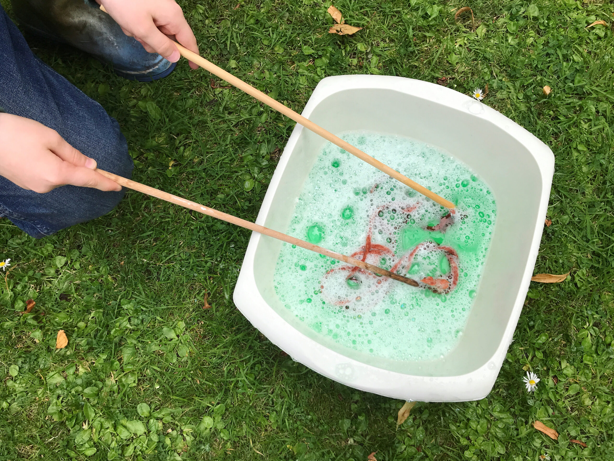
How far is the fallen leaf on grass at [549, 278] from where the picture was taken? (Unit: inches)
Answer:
That's 24.8 in.
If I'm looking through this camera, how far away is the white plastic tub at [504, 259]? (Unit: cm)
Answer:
It's about 57.0 cm away.
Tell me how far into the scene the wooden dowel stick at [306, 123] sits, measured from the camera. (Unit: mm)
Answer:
Roughly 523 mm.
